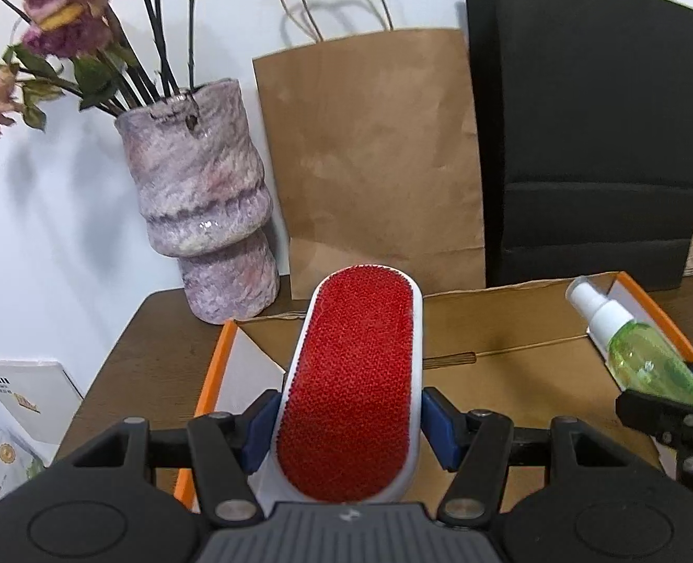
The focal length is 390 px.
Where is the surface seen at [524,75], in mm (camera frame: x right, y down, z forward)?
(143, -169, 262)

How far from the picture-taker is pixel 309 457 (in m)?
0.121

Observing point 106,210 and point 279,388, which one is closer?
point 279,388

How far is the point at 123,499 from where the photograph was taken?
0.053 meters

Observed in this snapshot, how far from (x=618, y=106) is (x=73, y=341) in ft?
2.842

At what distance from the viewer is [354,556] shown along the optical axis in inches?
1.83

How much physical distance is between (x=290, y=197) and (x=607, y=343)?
0.322 meters

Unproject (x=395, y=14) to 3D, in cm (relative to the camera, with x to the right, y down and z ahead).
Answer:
(4.8, -27.3, 32.9)

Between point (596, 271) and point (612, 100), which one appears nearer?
point (612, 100)

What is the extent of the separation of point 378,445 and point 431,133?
11.41 inches

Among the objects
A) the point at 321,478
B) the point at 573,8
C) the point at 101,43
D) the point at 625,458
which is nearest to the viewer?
the point at 625,458

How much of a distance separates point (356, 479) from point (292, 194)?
1.060ft

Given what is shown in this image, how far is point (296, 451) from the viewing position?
12.2 cm

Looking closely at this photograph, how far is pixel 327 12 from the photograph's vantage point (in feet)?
1.084

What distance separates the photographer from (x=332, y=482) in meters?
0.114

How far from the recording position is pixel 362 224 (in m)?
0.380

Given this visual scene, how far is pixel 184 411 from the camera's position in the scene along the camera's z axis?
12.14 inches
